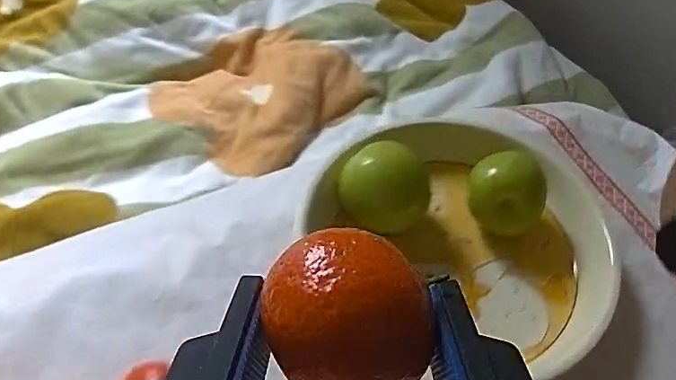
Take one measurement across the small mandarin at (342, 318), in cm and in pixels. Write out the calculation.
Physical span ≈ 3.1 cm
Opposite edges: (263, 327), (431, 310)
Span in pixels = √((431 - 263)² + (327 - 310)²) = 169 px
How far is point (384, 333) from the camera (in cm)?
9.0
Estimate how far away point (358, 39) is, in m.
0.773
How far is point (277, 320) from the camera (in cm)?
9.5
